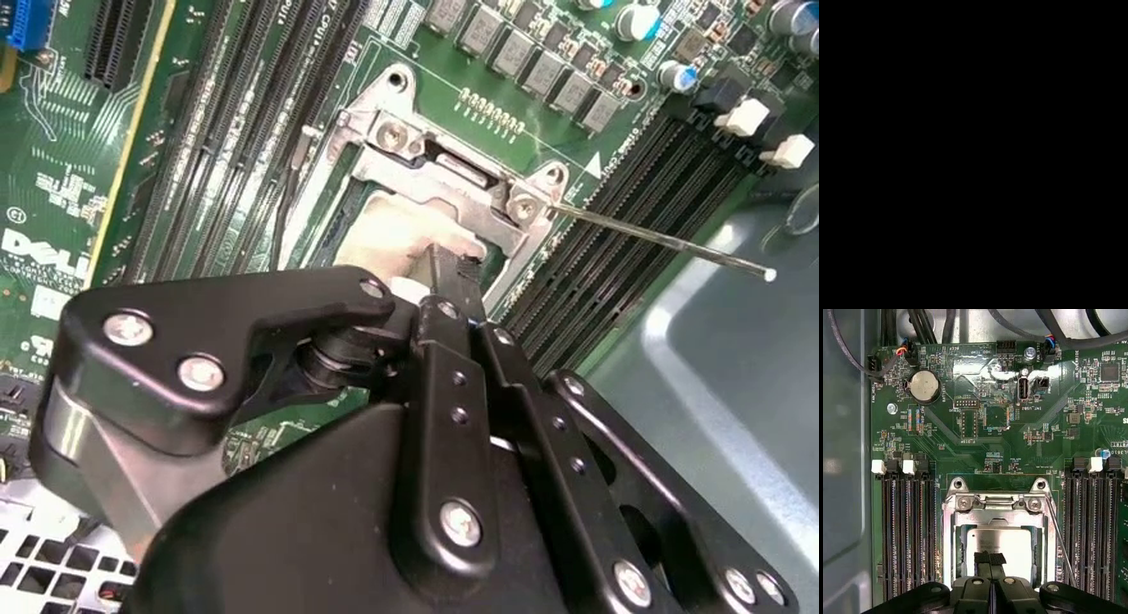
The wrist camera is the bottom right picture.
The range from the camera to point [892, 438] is 176 millimeters.
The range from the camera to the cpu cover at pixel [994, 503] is 165 millimeters.
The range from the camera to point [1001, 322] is 125 millimeters.
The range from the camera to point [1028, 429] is 169 millimeters.
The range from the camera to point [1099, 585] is 165 millimeters.
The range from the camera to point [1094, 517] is 164 millimeters.
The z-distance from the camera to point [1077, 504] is 165 millimeters.
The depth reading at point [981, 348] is 171 millimeters.
